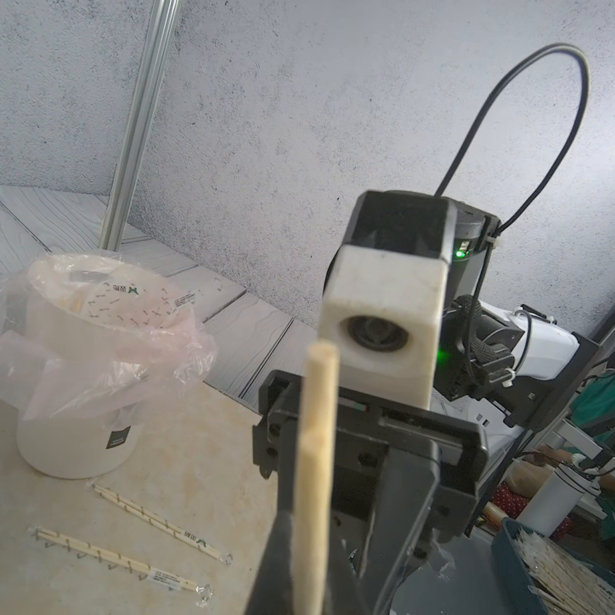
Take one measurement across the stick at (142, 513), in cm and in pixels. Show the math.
Real size ≈ 21.1 cm
Edges: (93, 487), (230, 560)
Size in the image = √((230 − 93)² + (560 − 487)²) = 155 px
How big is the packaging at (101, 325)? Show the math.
Real size ≈ 24.5 cm
Edges: (18, 409), (154, 273)
Size in the image = √((154 − 18)² + (409 − 273)²) = 192 px
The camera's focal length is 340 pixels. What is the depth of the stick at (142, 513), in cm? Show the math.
Distance from the camera = focal length × real size ÷ size in the image = 340 × 21.1 ÷ 155 = 46.3 cm
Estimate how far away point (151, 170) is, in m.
0.769
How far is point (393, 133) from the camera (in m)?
0.642
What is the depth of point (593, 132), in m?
0.575
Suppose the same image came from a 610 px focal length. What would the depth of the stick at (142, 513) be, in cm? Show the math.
Distance from the camera = focal length × real size ÷ size in the image = 610 × 21.1 ÷ 155 = 83.0 cm
